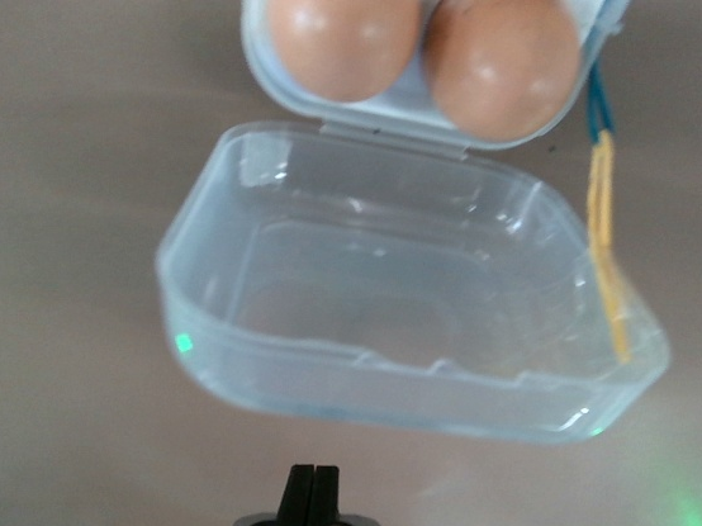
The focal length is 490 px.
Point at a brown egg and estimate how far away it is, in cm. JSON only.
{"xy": [346, 50], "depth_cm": 12.7}
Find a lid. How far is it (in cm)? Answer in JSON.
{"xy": [406, 110], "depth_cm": 15.8}
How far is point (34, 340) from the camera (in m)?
0.281
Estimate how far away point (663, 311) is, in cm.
26.1
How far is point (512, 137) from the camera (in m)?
0.150
